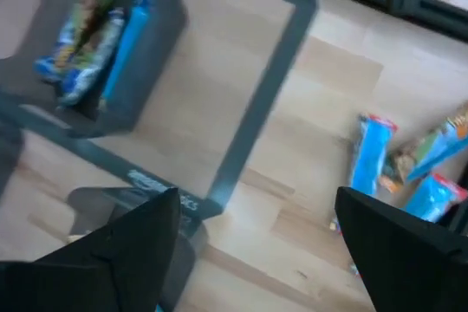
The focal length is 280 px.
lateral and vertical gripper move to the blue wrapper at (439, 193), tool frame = 184 mm to the right; 76 mm down
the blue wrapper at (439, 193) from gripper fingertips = 247 mm
